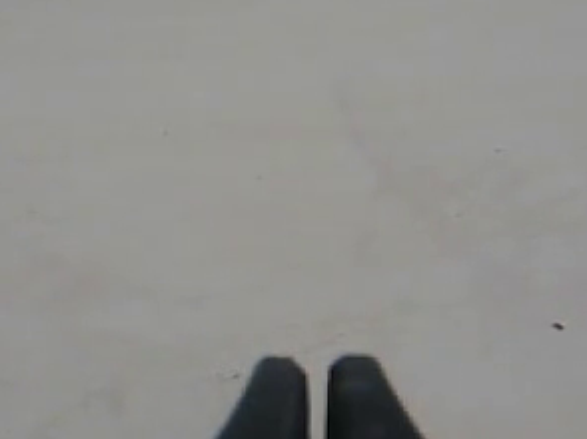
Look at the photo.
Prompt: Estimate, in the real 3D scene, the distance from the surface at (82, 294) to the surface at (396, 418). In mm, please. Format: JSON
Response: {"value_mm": 297}

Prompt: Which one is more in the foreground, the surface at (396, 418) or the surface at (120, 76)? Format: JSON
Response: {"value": "surface at (396, 418)"}

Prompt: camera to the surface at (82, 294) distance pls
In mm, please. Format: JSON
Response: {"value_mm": 381}

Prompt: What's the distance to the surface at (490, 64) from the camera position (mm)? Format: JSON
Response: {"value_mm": 507}

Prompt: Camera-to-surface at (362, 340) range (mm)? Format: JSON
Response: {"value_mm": 355}

